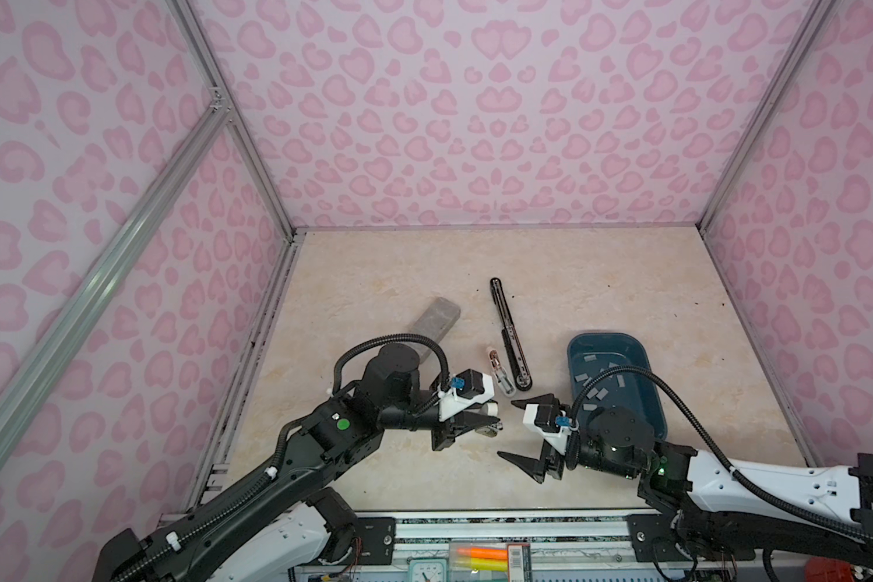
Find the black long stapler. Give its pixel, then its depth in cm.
(517, 356), 94.8 cm
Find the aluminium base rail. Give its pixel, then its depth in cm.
(569, 550), 74.0 cm
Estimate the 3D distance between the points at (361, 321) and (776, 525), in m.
0.842
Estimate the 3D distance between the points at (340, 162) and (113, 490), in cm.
78.0
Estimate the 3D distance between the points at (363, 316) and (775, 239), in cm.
98.2
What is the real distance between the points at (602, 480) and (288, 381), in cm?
67.2
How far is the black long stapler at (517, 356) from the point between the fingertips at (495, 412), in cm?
26.7
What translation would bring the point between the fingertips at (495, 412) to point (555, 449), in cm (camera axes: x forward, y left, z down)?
-4.5, -8.6, 4.0
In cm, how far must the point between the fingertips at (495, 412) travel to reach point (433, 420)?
11.4
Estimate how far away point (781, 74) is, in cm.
91.6
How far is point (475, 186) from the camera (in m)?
1.165
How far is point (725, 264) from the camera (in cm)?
119.5
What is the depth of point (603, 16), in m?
0.865
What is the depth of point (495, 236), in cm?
121.7
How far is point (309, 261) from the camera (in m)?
1.182
